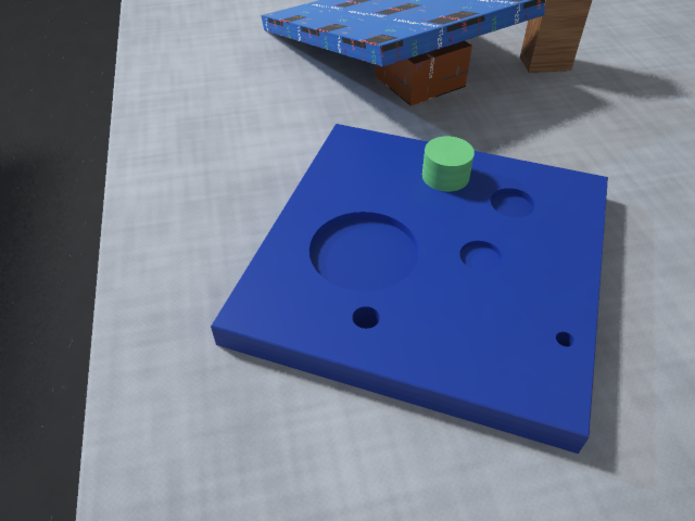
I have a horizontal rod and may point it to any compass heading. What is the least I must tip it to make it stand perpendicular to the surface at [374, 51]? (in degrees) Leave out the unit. 1
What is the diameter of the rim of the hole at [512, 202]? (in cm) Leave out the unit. 2.2
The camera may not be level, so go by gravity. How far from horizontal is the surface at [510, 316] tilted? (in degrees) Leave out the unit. 0
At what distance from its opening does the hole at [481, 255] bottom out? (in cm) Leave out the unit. 0.3
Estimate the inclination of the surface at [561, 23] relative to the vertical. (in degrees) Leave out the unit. 0
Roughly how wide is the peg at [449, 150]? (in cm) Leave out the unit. 2.4
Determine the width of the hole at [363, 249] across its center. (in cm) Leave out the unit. 5.0
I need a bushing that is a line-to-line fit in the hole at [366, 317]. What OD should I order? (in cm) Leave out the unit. 1.1
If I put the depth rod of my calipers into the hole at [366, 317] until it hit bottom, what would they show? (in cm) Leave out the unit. 1.2
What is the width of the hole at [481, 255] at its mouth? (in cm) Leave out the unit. 1.9
